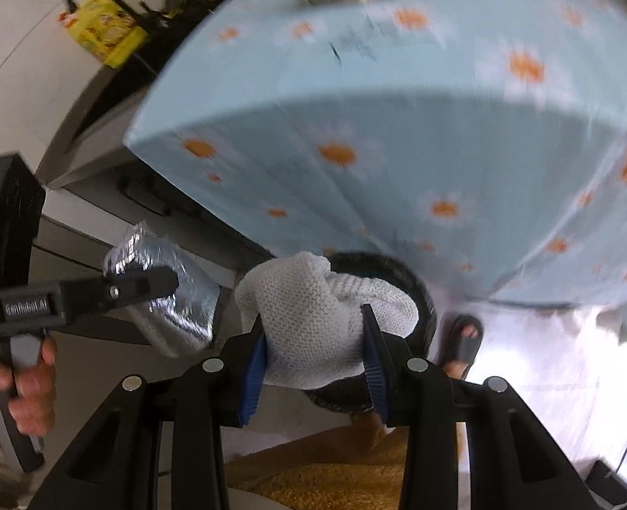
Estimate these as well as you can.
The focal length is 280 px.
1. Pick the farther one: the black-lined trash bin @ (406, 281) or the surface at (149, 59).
the surface at (149, 59)
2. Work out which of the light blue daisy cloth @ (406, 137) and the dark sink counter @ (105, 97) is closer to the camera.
the light blue daisy cloth
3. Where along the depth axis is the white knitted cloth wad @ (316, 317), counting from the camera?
0.093 m
